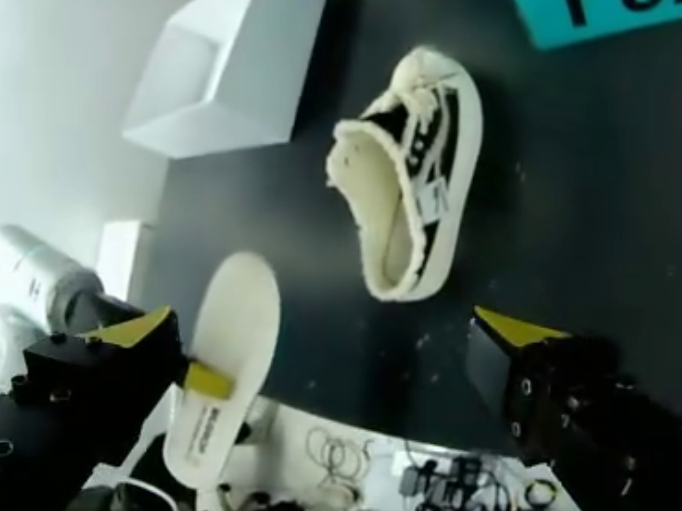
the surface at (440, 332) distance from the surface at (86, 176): 159.6 centimetres.
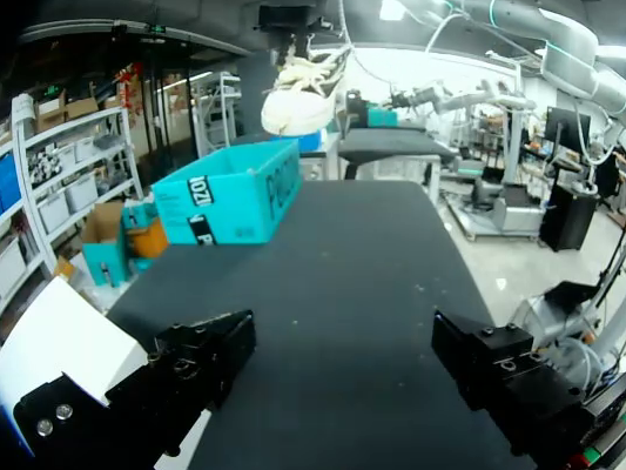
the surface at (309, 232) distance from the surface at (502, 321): 120.6 centimetres.
